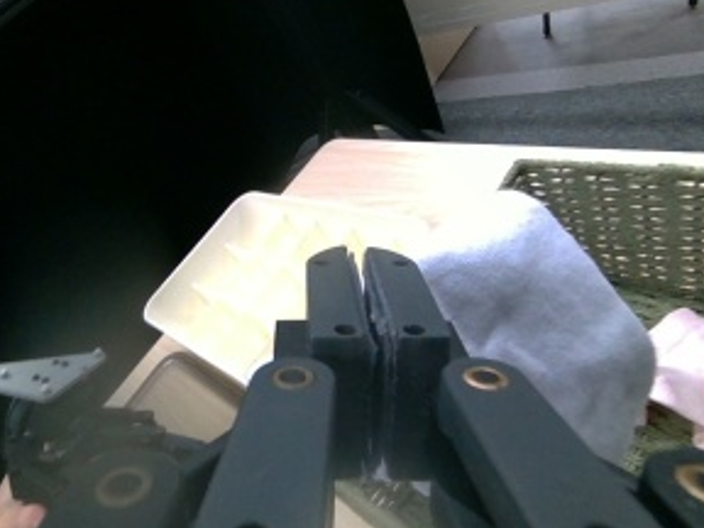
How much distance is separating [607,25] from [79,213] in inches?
66.97

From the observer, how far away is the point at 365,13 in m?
1.406

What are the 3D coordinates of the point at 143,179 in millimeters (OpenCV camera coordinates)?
(-562, -227, 1384)

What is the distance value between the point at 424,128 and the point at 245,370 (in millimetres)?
1298

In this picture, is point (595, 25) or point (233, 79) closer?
point (233, 79)

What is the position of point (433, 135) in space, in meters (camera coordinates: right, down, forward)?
(0.244, -0.389, 1.625)

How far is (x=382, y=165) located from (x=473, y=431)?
638 mm

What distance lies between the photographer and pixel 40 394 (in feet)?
1.108

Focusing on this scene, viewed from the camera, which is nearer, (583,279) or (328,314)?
(328,314)

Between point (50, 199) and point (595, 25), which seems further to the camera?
point (595, 25)

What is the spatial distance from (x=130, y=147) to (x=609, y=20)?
61.10 inches

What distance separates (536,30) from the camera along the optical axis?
1.941 m

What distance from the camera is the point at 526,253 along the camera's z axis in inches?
5.68

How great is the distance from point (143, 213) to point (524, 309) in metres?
1.404

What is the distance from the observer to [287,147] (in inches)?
68.09

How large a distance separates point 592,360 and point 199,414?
1.546 ft

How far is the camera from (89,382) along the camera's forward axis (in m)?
0.373

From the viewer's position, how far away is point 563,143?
59.67 inches

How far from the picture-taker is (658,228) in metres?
0.364

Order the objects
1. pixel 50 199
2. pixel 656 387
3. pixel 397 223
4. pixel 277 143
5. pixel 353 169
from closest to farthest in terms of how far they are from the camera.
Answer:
1. pixel 656 387
2. pixel 397 223
3. pixel 353 169
4. pixel 50 199
5. pixel 277 143

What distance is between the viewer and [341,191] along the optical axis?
0.691 m

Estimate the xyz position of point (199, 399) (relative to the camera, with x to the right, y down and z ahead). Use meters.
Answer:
(-0.163, 0.144, 0.556)

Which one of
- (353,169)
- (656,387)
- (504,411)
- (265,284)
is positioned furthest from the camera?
(353,169)
